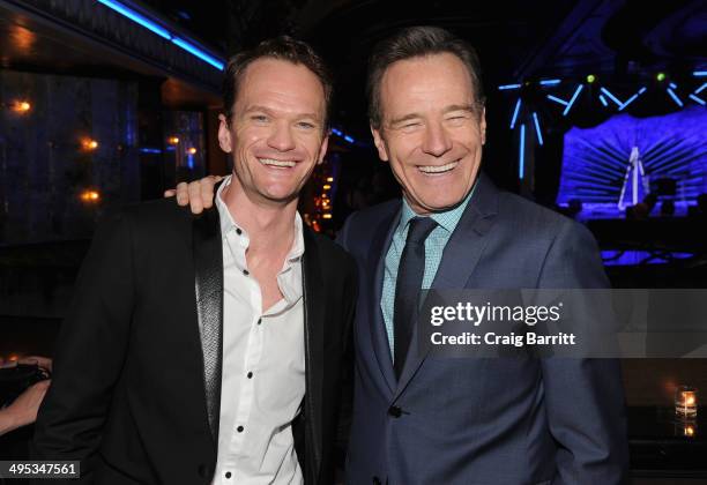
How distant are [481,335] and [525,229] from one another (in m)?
0.35

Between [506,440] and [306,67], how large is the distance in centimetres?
141

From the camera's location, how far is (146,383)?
1.79 meters

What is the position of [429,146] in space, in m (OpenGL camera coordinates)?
(0.25, 0.32, -1.86)

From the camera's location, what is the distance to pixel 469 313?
175cm

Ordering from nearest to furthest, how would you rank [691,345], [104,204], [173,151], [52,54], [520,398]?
[520,398]
[691,345]
[52,54]
[104,204]
[173,151]

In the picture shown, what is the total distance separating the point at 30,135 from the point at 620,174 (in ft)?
44.3

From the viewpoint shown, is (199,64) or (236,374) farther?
(199,64)

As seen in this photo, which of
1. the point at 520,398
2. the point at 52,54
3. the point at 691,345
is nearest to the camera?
the point at 520,398

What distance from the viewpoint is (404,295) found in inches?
71.9

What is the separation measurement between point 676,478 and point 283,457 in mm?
2371

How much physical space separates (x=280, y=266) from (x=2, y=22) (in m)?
8.40

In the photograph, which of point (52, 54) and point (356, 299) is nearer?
point (356, 299)

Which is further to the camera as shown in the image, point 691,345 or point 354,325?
point 691,345

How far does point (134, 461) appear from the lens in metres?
1.77

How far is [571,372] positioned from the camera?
62.1 inches

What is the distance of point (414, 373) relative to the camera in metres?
1.70

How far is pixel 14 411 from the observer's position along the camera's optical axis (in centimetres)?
203

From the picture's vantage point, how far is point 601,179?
14.4 metres

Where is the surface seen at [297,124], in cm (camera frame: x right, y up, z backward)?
(-20, 42, -201)

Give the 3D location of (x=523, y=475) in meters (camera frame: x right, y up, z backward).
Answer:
(0.49, -0.68, -1.64)

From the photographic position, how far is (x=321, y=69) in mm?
2100

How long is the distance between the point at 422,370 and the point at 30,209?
38.9 ft
